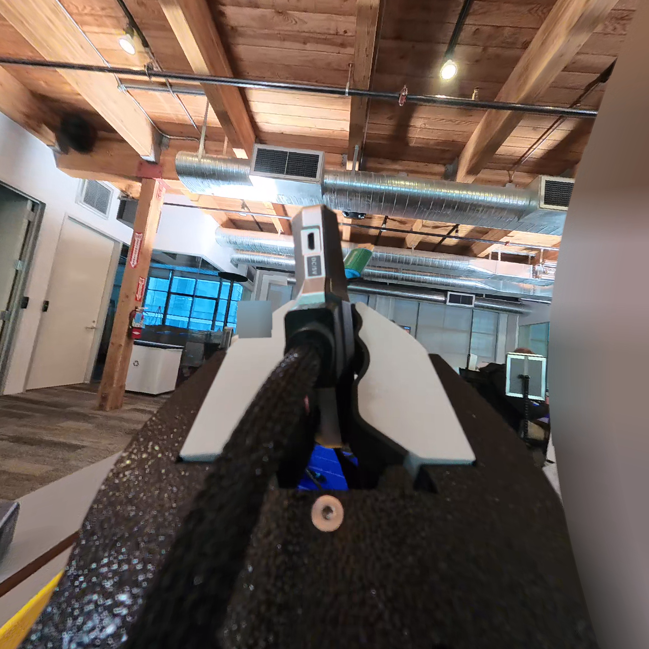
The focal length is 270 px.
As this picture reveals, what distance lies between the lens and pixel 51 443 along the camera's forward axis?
221.7cm

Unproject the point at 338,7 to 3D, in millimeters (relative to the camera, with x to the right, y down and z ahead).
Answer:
(98, -2219, 1909)

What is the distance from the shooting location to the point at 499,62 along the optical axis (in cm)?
212.1

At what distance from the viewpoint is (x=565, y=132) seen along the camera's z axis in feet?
8.645

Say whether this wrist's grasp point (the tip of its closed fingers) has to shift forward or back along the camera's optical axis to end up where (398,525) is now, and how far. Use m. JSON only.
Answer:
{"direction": "back", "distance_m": 0.096}

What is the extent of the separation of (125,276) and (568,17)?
4419 millimetres

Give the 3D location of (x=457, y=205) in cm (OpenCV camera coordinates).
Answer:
(129.8, -116.6, 265.7)

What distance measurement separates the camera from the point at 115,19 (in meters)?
2.182

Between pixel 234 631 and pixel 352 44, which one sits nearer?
pixel 234 631

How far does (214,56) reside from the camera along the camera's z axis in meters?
2.155

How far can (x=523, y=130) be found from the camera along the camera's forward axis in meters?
2.672

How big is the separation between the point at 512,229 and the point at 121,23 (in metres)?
3.963

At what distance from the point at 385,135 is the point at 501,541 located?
11.906 feet

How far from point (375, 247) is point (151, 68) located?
368.0 centimetres

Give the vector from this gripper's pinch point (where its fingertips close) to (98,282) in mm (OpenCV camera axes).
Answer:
(-3637, -674, 4244)

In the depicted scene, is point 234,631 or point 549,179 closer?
point 234,631

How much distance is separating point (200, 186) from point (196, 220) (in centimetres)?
218.4

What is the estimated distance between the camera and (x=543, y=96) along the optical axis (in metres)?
2.317

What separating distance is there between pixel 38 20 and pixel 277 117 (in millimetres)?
1854

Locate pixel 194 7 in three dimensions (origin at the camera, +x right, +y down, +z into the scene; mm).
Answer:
(-880, -2147, 1843)

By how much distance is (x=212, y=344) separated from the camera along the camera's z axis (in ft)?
7.633

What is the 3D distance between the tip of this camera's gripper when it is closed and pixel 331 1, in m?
2.822

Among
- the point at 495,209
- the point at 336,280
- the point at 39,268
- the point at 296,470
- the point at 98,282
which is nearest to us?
the point at 296,470

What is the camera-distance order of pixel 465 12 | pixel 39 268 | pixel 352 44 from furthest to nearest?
pixel 39 268
pixel 352 44
pixel 465 12

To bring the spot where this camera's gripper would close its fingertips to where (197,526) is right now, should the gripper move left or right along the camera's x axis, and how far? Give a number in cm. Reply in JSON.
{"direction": "left", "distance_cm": 2.3}

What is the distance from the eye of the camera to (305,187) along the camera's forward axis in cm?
261.8

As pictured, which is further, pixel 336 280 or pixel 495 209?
pixel 495 209
